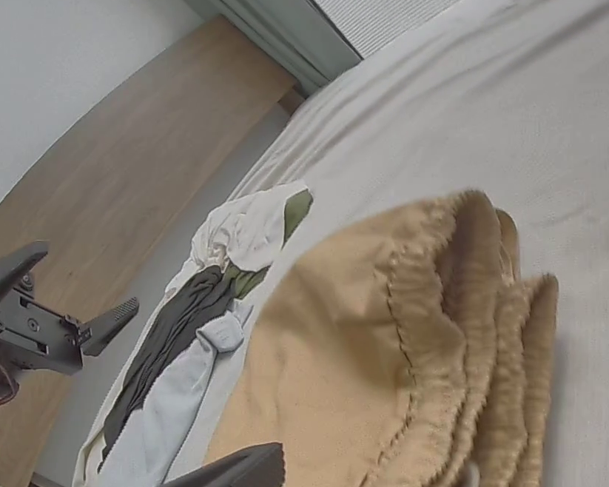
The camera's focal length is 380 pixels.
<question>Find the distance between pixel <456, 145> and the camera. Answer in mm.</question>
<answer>About 327 mm from the camera.</answer>
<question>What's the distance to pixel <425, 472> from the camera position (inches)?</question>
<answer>I'd say 4.1 in.</answer>
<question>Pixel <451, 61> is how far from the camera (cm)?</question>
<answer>Pixel <451, 61> sits about 50.5 cm away.</answer>
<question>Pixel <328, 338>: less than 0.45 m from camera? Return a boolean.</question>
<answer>true</answer>
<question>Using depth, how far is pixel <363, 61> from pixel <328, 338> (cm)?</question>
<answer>About 120.4 cm, straight-line.</answer>
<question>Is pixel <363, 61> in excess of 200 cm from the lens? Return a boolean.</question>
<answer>false</answer>
